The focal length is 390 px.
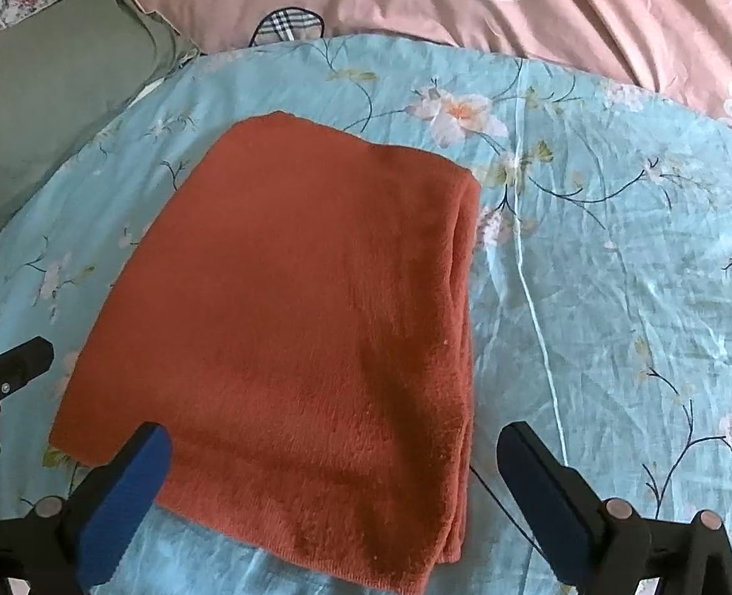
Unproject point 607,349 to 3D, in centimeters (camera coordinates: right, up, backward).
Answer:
(14.9, -3.0, -20.4)

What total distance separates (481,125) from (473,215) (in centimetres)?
16.9

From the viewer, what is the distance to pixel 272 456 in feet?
0.535

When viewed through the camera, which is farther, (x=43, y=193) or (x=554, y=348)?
(x=43, y=193)

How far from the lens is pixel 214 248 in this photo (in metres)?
0.234

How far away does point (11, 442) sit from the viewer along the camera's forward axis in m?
0.182

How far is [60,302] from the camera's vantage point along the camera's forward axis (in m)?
0.269

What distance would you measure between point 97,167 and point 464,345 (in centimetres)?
50.4

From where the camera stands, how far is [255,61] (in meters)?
0.479

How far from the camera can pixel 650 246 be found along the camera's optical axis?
25.1 centimetres

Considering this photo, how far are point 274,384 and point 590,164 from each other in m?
0.331

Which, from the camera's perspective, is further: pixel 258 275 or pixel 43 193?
pixel 43 193

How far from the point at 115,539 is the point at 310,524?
0.320 ft

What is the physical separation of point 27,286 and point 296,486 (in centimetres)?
35.6

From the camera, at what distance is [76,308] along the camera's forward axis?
263 mm

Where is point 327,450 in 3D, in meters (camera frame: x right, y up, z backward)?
(-0.017, -0.068, -0.164)

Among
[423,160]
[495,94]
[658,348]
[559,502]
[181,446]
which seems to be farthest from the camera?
[495,94]

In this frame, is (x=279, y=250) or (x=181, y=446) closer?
(x=181, y=446)

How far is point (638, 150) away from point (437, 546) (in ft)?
1.296

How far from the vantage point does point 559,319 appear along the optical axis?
0.744 ft

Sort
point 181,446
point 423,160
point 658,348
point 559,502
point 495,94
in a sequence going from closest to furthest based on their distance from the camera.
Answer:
point 559,502, point 181,446, point 658,348, point 423,160, point 495,94

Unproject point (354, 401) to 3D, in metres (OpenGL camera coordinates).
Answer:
(-0.005, -0.048, -0.176)

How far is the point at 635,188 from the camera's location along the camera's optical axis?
0.282 metres
